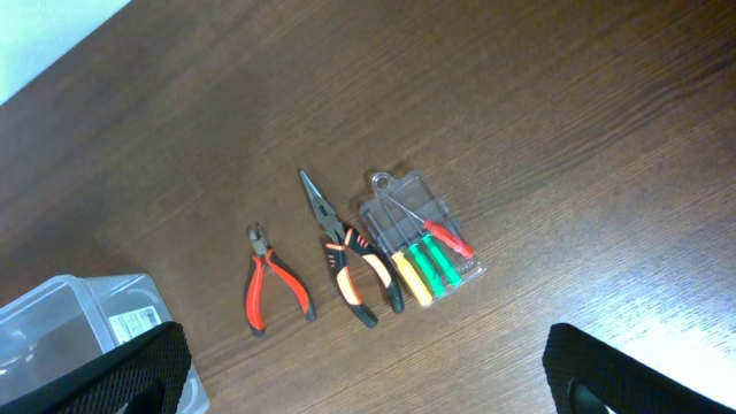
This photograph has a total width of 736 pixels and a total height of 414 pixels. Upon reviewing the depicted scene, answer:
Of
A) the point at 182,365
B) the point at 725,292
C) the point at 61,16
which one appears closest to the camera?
the point at 182,365

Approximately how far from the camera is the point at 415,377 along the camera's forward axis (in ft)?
1.17

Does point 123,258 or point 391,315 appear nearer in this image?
point 391,315

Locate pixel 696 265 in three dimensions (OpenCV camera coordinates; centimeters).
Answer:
(28.6, 5.1, 31.9)

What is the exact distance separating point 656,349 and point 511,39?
1.008 ft

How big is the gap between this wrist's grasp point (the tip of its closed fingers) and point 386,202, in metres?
0.28

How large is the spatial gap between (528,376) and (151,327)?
0.36 meters

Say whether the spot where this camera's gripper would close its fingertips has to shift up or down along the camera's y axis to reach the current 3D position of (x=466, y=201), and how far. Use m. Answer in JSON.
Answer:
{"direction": "up", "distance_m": 0.038}

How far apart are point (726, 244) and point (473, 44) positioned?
282 mm

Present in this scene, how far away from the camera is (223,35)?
40.8 centimetres

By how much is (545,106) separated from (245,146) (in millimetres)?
302

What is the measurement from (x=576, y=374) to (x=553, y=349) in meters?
0.01

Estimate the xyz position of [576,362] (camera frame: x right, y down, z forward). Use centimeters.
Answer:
(4.7, 3.5, 8.1)

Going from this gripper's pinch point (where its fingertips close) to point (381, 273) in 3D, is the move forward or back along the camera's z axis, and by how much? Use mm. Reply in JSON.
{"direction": "forward", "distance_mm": 257}

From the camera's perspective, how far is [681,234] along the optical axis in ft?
1.06

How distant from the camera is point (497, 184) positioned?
35.1 centimetres

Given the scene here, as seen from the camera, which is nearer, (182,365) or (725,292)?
(182,365)

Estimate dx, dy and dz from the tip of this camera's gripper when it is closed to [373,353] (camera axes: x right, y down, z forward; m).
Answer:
(0.009, 0.110, 0.270)

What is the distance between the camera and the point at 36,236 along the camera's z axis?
43.9 cm

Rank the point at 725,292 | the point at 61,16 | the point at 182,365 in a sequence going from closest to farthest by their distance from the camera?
the point at 182,365 → the point at 725,292 → the point at 61,16

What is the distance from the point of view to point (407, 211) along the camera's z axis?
35.9 centimetres

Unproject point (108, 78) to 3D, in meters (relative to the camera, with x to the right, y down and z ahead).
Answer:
(-0.298, -0.148, 0.431)

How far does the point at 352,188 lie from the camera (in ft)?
1.23

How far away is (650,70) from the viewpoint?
13.06 inches

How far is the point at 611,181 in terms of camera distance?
0.33 meters

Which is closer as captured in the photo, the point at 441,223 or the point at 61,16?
the point at 441,223

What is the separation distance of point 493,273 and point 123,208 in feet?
1.33
